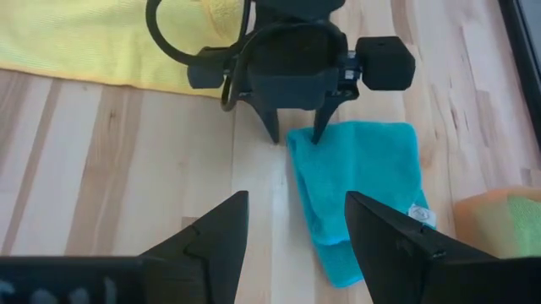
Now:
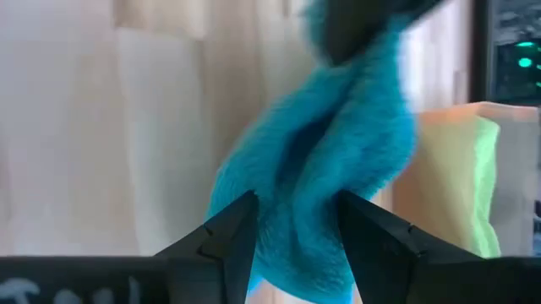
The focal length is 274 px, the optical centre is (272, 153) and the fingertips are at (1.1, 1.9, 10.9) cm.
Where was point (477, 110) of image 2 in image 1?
[526, 193]
